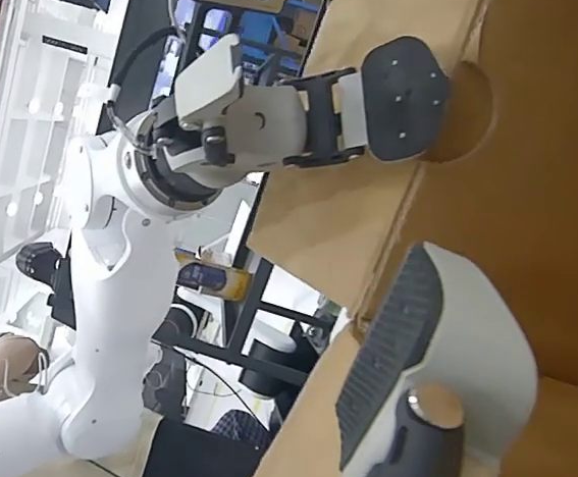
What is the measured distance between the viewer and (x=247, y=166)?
263 mm

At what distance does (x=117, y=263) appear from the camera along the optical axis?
38.3cm

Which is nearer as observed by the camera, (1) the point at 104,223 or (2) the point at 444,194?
(2) the point at 444,194

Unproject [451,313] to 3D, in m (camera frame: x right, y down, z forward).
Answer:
(0.026, 0.013, 0.087)

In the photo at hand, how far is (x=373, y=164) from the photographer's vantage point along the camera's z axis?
0.965 feet

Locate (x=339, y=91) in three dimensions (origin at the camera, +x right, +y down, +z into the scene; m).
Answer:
(0.027, -0.076, 0.271)

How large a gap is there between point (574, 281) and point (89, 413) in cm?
41.1

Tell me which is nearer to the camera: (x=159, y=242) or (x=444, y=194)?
(x=444, y=194)

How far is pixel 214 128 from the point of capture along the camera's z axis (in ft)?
0.78

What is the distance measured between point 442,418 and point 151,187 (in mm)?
264

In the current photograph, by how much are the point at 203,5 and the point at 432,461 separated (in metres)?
0.27

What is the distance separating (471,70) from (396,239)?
0.300ft

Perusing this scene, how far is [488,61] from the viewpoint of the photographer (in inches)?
10.35

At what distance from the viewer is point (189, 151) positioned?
0.835 ft

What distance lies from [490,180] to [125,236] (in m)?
0.25

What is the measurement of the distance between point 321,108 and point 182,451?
32.88 inches

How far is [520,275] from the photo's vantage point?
0.29 m

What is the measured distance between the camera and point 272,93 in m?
0.26

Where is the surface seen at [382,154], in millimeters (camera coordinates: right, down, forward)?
(47, -41, 265)

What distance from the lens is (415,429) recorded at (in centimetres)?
7.7
